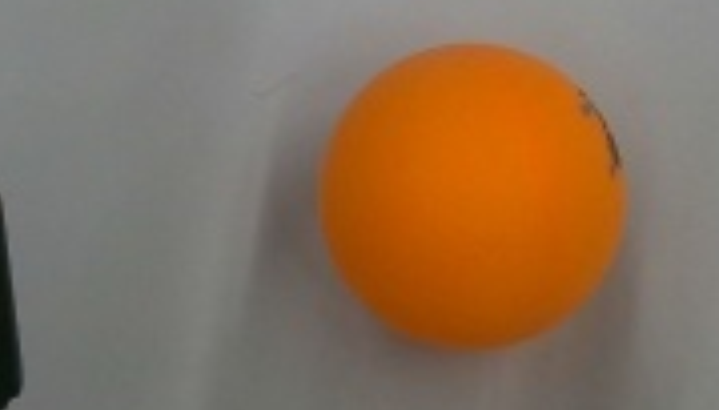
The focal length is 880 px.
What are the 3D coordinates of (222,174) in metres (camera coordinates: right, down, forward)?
(-0.023, -0.005, 0.149)

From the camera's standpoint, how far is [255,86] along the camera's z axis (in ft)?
0.496

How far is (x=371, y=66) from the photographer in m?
0.149

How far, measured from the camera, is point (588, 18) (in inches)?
5.79

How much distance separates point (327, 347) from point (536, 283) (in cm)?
4.5

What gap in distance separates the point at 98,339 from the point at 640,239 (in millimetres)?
90

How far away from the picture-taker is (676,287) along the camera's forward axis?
138 mm

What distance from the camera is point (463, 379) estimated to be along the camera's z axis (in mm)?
139

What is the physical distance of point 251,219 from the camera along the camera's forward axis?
147mm

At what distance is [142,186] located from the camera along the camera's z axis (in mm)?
150

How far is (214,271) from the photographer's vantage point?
5.76 inches

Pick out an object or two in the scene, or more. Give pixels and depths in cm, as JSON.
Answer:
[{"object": "ball", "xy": [475, 194], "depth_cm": 10.3}]

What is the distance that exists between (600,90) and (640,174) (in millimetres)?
16

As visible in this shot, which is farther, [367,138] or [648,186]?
[648,186]

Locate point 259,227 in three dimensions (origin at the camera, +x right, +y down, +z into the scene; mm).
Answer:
(-17, 4, 147)

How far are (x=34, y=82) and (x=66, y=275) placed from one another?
0.117 ft

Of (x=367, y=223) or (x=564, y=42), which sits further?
(x=564, y=42)
